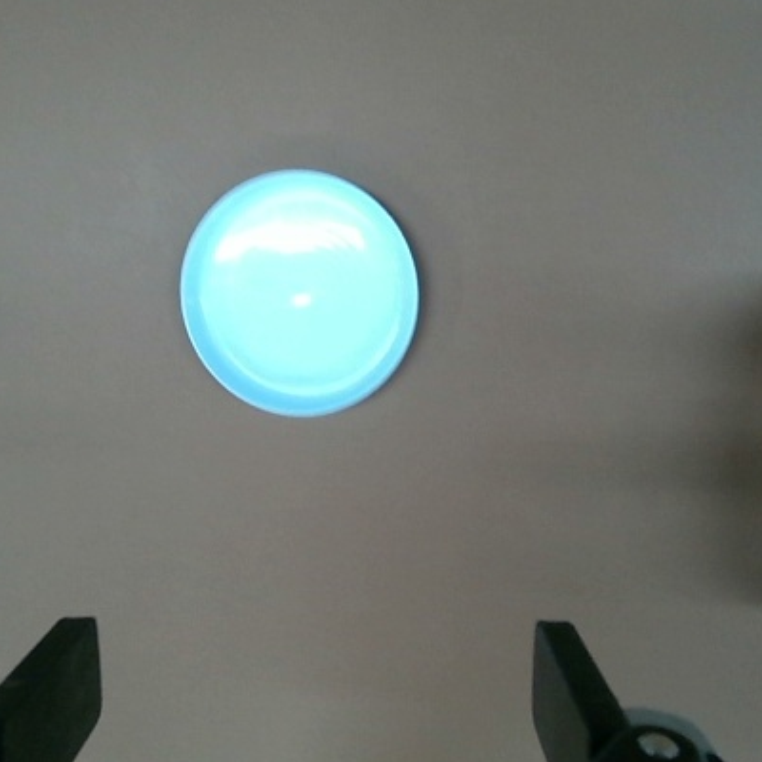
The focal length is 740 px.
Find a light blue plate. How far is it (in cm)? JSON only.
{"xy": [300, 269], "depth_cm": 57.2}
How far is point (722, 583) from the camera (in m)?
0.569
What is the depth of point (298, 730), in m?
0.638
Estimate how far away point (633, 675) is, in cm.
58.9
